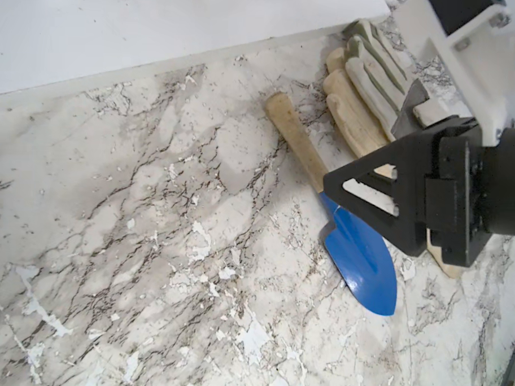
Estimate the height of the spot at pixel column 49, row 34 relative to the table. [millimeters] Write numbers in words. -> Sixteen millimetres
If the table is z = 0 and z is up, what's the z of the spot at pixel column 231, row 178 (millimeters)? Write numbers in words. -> Zero millimetres
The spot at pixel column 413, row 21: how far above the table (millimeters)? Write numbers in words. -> One hundred fifty-six millimetres
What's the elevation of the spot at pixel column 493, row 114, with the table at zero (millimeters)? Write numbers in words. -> One hundred sixty-nine millimetres
